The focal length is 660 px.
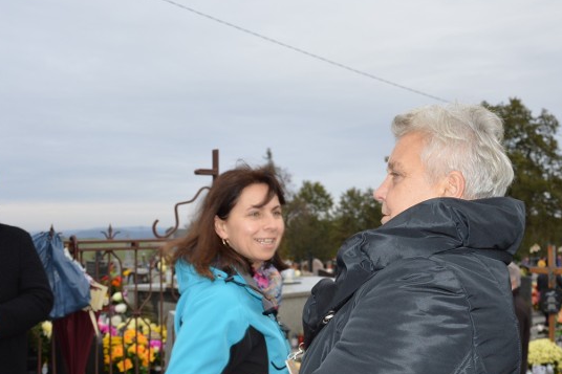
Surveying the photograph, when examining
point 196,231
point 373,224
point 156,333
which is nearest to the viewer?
point 196,231

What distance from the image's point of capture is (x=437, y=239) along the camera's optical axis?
1332mm

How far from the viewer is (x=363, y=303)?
1274 mm

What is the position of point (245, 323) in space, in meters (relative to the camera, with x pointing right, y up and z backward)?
(-0.11, -0.41, -1.99)

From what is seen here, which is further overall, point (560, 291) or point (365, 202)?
point (365, 202)

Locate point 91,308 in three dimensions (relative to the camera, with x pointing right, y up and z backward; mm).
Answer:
(-1168, -754, -4083)

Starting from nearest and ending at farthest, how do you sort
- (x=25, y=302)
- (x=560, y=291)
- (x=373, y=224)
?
(x=25, y=302) → (x=560, y=291) → (x=373, y=224)

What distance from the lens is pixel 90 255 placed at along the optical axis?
1014cm

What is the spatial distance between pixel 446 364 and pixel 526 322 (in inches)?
151

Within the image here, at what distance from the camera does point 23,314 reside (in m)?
3.04

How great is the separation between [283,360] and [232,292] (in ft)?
0.97

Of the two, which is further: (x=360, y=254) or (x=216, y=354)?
(x=216, y=354)

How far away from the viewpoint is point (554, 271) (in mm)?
10111

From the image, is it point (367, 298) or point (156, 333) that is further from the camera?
point (156, 333)

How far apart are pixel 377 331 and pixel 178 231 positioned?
3.11 metres

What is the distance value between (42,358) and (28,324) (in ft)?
13.2

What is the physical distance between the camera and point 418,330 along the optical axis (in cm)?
119

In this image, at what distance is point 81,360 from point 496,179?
333cm

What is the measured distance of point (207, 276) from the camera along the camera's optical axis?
2.10 meters

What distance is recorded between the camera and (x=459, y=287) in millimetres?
1233

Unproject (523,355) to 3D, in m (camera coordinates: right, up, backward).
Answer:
(1.91, -1.32, -5.04)

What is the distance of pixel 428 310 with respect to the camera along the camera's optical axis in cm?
120

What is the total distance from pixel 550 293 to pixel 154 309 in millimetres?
5008
